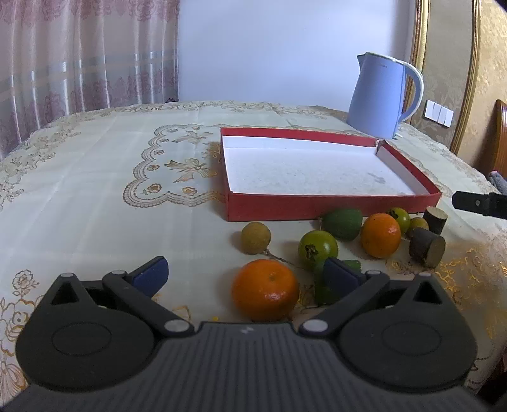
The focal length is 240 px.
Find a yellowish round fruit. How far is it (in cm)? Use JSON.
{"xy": [256, 238], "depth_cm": 19.2}
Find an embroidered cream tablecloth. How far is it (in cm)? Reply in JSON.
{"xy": [94, 189], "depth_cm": 25.8}
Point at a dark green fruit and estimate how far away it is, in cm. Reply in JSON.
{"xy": [343, 222], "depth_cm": 21.7}
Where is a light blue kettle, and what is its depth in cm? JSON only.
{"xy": [380, 94], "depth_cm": 50.5}
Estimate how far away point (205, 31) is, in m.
1.033
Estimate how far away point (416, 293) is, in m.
0.066
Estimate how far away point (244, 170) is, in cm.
32.1
